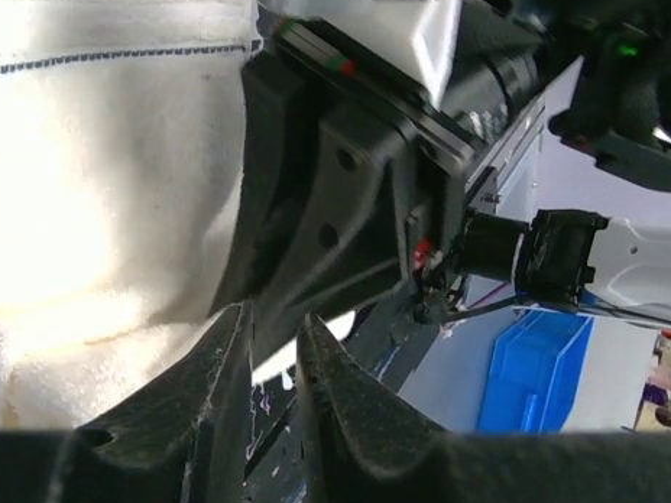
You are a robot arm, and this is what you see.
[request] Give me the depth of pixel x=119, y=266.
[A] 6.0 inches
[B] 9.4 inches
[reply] [B] 9.4 inches
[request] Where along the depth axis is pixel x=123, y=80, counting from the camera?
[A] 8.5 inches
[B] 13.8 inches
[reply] [A] 8.5 inches
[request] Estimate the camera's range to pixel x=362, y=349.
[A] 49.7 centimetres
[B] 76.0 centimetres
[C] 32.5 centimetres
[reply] [A] 49.7 centimetres
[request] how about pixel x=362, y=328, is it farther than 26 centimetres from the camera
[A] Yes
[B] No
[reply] [A] Yes
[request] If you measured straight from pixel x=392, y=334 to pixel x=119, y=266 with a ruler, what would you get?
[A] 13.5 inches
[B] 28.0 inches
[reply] [A] 13.5 inches
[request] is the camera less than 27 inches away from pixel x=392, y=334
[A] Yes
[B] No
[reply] [A] Yes
